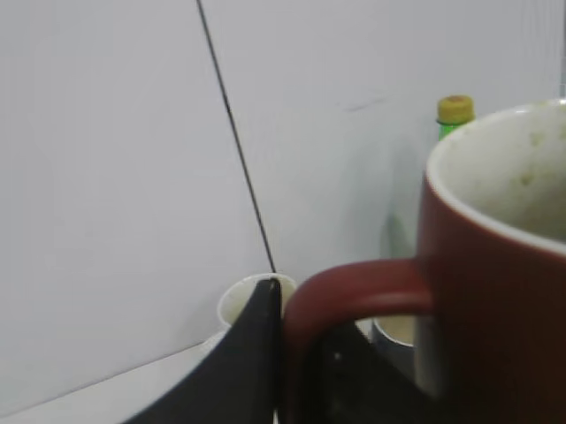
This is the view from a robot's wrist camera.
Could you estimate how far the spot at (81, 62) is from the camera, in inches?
approx. 15.2 inches
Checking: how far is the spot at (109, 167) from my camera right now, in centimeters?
approx. 42.4 centimeters
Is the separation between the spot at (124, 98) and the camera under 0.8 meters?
yes
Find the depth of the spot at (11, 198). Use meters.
approx. 0.410 meters
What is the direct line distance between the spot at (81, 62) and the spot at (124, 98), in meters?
approx. 0.045 meters
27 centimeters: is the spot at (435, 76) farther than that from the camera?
yes
